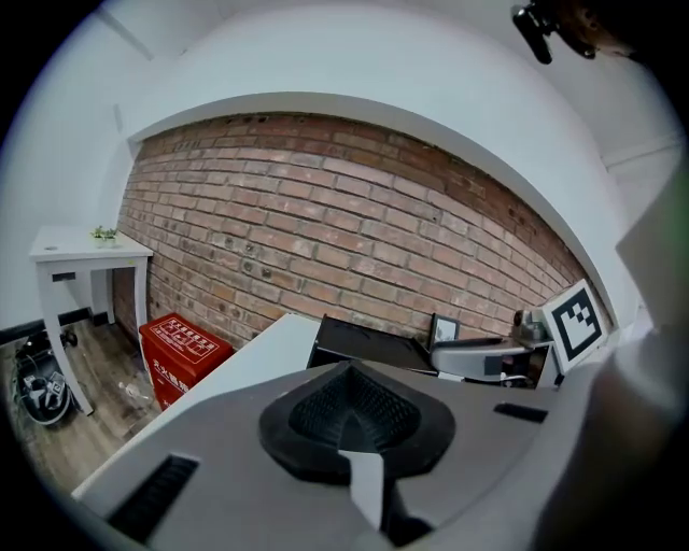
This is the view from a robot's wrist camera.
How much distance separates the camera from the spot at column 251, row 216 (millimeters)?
492 mm
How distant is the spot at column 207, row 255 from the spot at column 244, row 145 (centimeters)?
45.4 cm
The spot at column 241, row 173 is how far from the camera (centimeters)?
48.0 cm
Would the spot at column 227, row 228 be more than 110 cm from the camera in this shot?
No
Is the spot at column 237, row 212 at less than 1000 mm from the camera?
Yes
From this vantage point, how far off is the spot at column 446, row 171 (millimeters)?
461 mm
